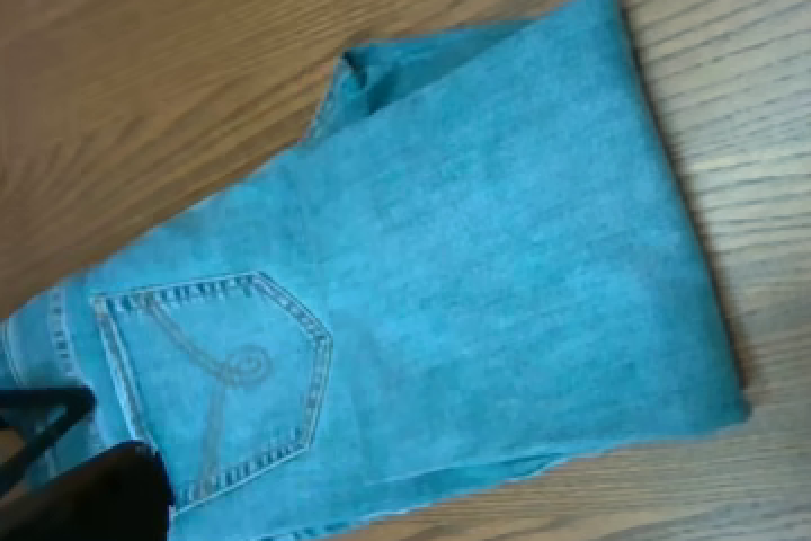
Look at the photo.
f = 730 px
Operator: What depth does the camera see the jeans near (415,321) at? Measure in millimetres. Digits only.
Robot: 367
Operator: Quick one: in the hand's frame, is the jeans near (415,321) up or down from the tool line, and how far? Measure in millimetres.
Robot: 130 down
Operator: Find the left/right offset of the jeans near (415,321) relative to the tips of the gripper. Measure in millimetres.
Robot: 47 to the left
